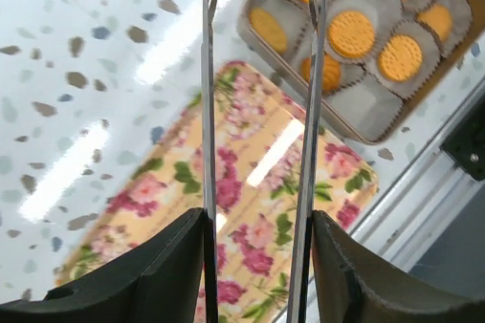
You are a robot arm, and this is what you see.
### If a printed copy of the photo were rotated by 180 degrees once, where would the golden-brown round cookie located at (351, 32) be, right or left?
left

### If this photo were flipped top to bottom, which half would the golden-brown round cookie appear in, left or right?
right

